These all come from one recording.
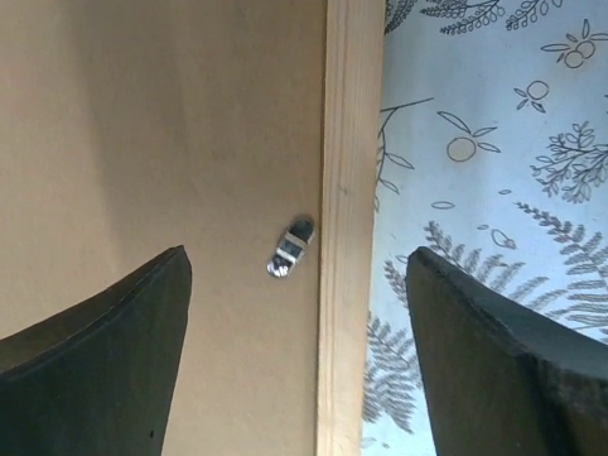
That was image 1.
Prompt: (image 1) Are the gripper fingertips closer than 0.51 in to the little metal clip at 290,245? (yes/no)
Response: No

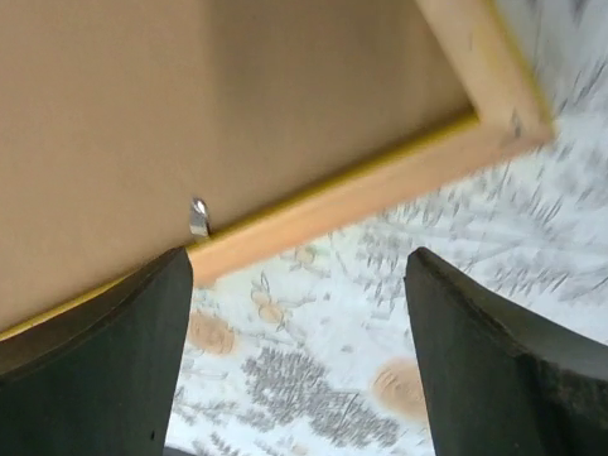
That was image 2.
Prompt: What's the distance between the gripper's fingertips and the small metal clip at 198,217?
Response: 3.7 in

